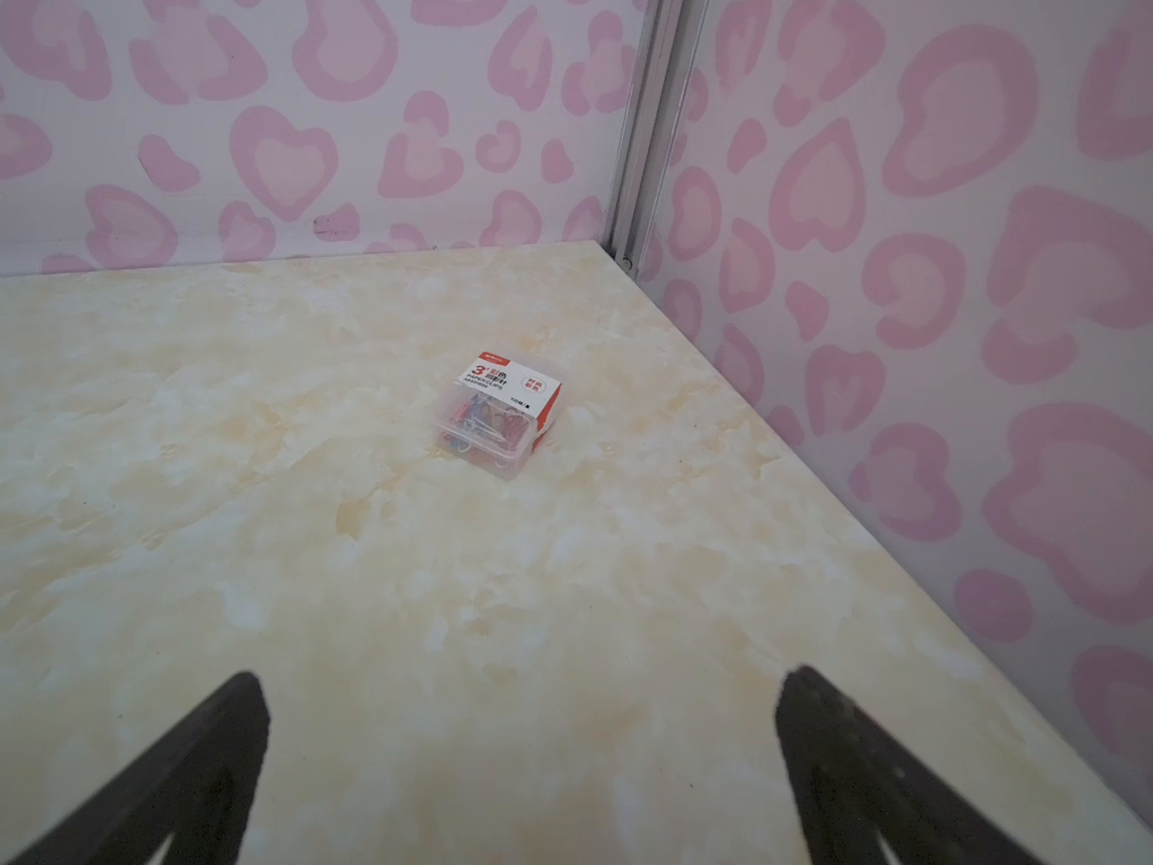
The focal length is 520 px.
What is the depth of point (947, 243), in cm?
26.7
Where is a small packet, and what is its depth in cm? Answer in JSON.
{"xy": [499, 406], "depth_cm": 25.9}
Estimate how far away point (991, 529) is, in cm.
26.4
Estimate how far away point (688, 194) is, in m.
0.442
